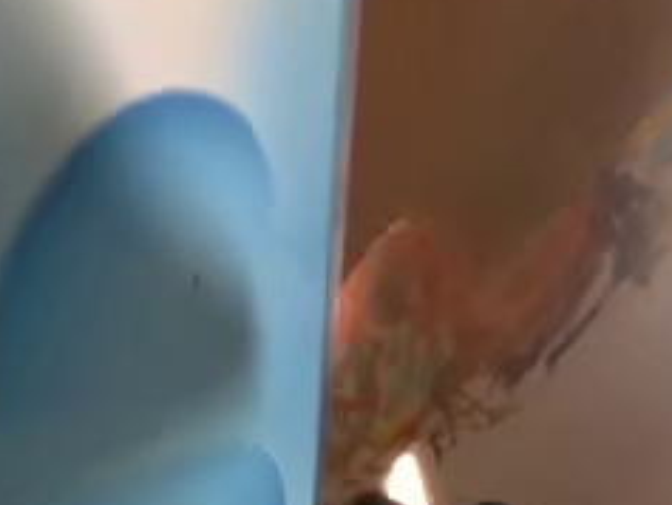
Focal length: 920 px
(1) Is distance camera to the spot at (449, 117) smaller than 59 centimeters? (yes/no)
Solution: No
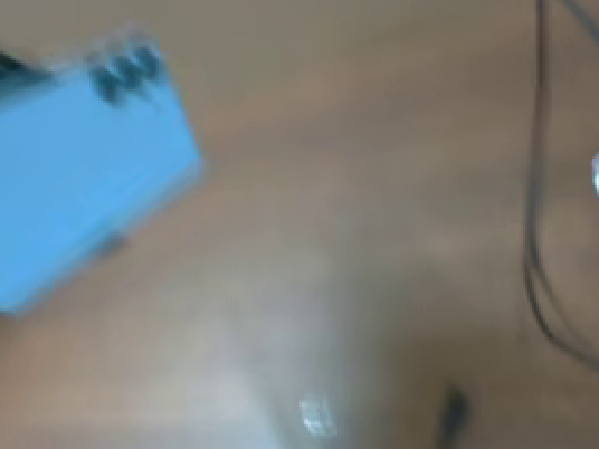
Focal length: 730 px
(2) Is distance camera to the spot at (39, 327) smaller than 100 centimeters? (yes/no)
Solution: Yes
